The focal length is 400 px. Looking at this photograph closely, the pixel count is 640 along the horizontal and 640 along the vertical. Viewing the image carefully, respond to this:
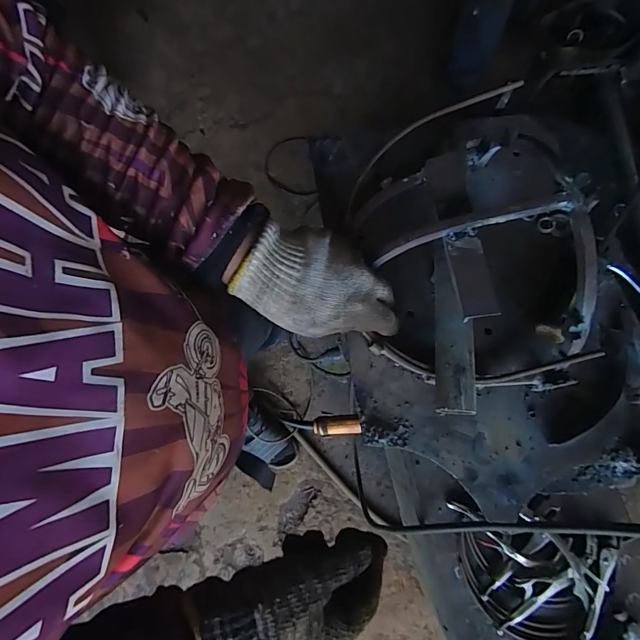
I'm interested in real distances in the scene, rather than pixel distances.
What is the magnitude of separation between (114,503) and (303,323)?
6.77 inches

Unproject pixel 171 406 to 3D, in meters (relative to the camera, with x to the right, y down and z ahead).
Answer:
(-0.090, 0.053, 0.244)

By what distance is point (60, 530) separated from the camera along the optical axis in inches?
7.48

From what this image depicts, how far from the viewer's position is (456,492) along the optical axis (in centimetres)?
66.3

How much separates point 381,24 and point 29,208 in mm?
1615

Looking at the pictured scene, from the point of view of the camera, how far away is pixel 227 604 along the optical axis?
30.4 cm

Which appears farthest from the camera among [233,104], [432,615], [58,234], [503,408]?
[233,104]

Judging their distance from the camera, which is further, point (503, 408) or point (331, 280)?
point (503, 408)

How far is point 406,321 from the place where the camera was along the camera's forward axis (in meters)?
0.41

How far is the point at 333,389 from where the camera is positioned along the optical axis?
1199 mm

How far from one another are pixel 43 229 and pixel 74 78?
11.5cm

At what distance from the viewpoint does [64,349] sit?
7.97 inches

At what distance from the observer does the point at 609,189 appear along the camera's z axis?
47.1 centimetres

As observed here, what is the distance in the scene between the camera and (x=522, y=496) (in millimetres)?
359

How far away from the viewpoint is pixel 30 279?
0.19 meters

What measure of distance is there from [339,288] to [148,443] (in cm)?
16.9

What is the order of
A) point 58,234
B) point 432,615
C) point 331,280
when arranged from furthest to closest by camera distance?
1. point 432,615
2. point 331,280
3. point 58,234

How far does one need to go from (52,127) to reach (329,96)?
4.560 feet

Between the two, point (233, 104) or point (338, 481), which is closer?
point (338, 481)

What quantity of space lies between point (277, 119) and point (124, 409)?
4.555 feet

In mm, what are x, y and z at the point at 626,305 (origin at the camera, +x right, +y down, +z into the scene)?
(312, -14, 410)

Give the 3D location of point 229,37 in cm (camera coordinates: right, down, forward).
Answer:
(-33.3, -104.5, 148.9)

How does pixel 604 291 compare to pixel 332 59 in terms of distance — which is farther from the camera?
pixel 332 59
